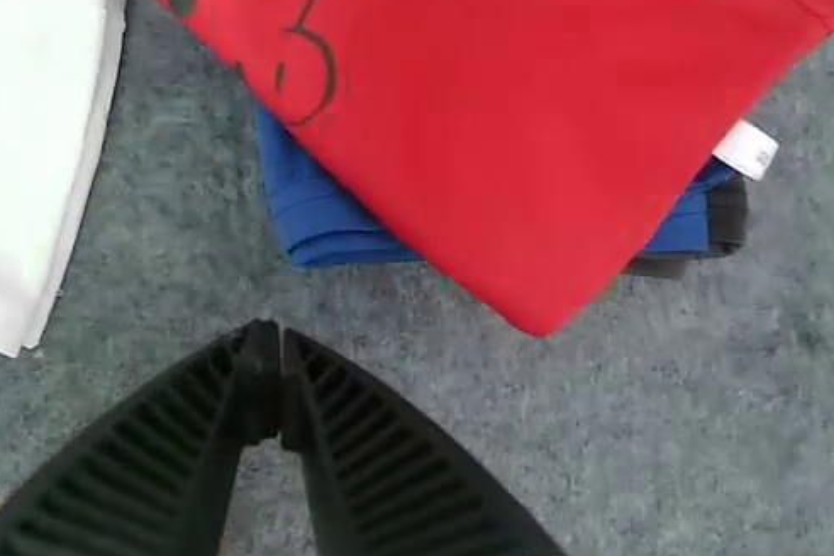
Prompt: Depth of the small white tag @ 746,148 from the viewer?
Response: 22cm

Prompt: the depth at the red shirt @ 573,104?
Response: 21cm

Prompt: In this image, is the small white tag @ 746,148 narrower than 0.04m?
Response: Yes

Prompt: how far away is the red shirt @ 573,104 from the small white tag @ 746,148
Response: 5cm

